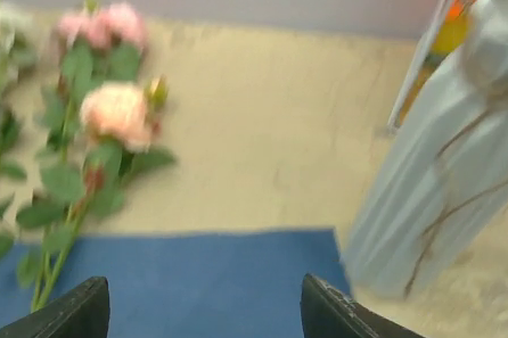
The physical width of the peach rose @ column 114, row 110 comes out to 63 millimetres.
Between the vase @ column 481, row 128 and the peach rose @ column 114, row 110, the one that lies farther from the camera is the peach rose.
